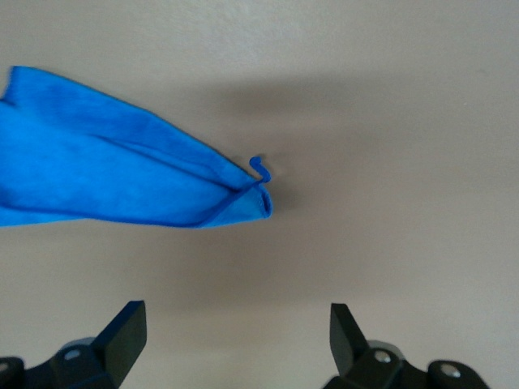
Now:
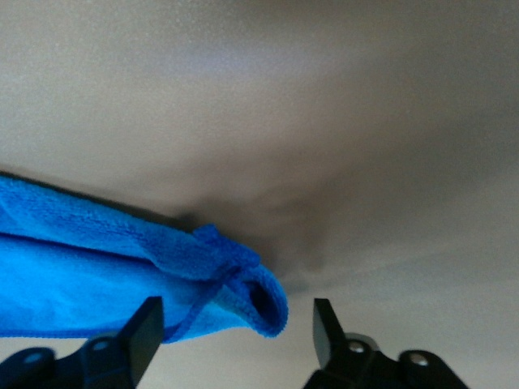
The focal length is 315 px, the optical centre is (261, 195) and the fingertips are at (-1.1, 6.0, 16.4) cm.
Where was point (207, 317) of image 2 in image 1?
[230, 212]
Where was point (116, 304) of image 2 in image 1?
[173, 199]
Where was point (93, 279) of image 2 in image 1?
[170, 183]
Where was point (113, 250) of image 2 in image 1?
[190, 167]
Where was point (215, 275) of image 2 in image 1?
[243, 186]
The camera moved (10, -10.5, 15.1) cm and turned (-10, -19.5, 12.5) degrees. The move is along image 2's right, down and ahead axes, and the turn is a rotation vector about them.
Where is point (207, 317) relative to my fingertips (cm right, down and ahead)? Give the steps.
Same point in image 1: (230, 212)
Lens distortion: small
Without the rotation = (230, 212) rotated by (10, 19.5, -12.5) degrees = (337, 151)
Shift in y = 151 - 317 = -166 px
Pixels from centre = 151 - 195 = -44 px
Depth = (focal length × move down - pixels from centre × move ahead) / shift = (315 × (-10.5) - (-44) × 15.1) / (-166) = (-3307.5 - (-664.4)) / (-166) = -2643.1 / (-166) = 15.9 cm
Right of the camera = (x - centre x) × depth / focal length = (207 - 261) × 15.9 / 315 = -2.7 cm
Down from the camera = (y - centre y) × depth / focal length = (317 - 195) × 15.9 / 315 = 6.2 cm
Offset = (right, down, depth) - fingertips = (-2.7, 6.2, 15.9) - (-1.1, 6.0, 16.4) = (-1.6, 0.2, -0.5) cm
Between the fingers? yes
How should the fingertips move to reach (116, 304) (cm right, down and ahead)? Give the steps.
Same point in image 1: (173, 199)
Lens distortion: small
Without the rotation = (173, 199) rotated by (10, 19.5, -12.5) degrees = (278, 151)
Shift in x = 278 - 116 = 162 px
Pixels from centre = 278 - 261 = 17 px
Depth = (focal length × move right - pixels from centre × move ahead) / shift = (315 × 10 - 17 × 15.1) / 162 = (3150 - 256.7) / 162 = 2893.3 / 162 = 17.9 cm
Right of the camera = (x - centre x) × depth / focal length = (116 - 261) × 17.9 / 315 = -8.2 cm
Down from the camera = (y - centre y) × depth / focal length = (304 - 195) × 17.9 / 315 = 6.2 cm
Offset = (right, down, depth) - fingertips = (-8.2, 6.2, 17.9) - (-1.1, 6.0, 16.4) = (-7.1, 0.2, 1.5) cm
Between the fingers? no
